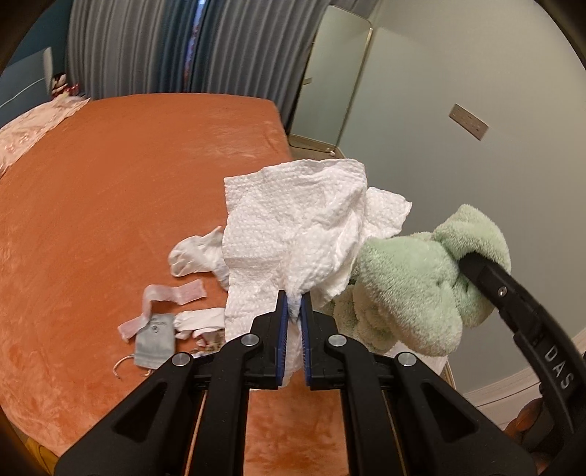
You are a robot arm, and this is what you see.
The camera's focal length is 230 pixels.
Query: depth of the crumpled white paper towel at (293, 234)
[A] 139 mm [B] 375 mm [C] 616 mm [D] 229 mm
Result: A
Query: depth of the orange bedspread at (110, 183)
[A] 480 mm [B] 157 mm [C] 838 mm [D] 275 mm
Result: A
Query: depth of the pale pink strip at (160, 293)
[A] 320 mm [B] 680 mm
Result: A
